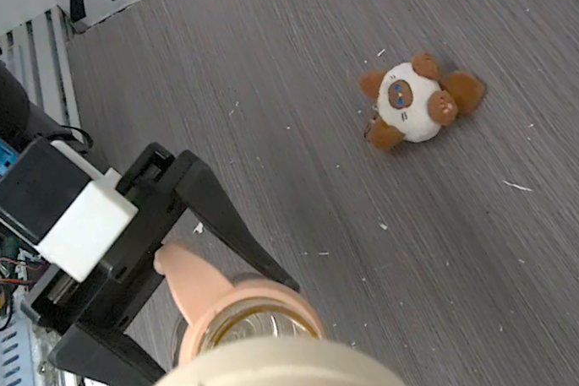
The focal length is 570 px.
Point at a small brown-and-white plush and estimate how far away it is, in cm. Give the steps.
Position in the image: (420, 98)
Edge pixels: (377, 113), (477, 78)
Size in pixels = √((477 - 377)² + (113 - 78)²) = 106 px
Physical size ≈ 10.0 cm
Distance = focal length × physical size / size in pixels = 570 × 10.0 / 106 = 53.8 cm
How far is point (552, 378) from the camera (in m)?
0.414
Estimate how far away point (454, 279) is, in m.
0.465
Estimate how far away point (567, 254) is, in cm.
44.9
